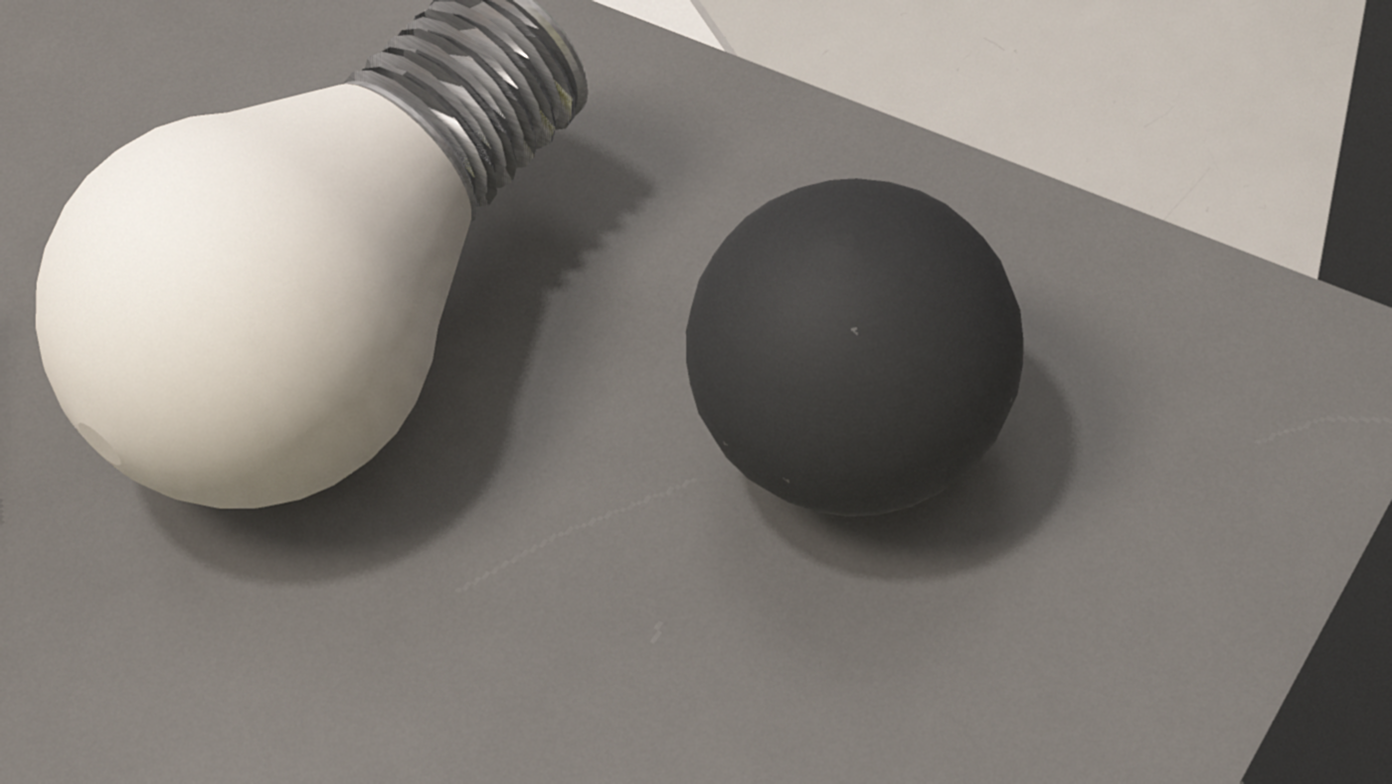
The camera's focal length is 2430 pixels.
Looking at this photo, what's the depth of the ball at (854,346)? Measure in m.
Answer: about 0.288 meters
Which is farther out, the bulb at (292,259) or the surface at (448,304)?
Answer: the surface at (448,304)
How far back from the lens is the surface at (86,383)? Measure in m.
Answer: about 0.299 meters
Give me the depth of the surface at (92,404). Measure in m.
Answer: about 0.300 meters
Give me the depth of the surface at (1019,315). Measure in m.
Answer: about 0.305 meters
